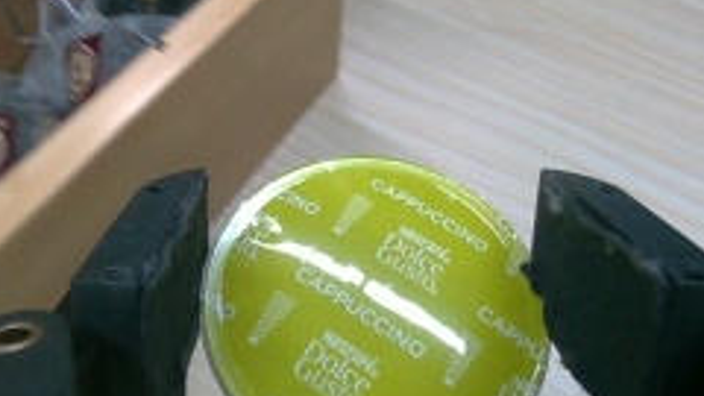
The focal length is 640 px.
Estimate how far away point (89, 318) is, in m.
0.07
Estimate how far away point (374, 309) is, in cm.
8.4
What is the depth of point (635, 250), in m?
0.07
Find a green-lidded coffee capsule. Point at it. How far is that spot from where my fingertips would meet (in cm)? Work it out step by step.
Where the fingertips would meet: at (366, 209), depth ≈ 11.2 cm
Green-lidded coffee capsule: at (376, 315), depth ≈ 8.3 cm
Ahead = object depth − fingertip depth = 8.3 − 11.2 = -2.9 cm
Right of the fingertips ≈ -0.1 cm
Down from the fingertips ≈ 1.2 cm
Distance = √(ahead² + right² + down²) = √((-2.9)² + (-0.1)² + 1.2²) = 3.1 cm
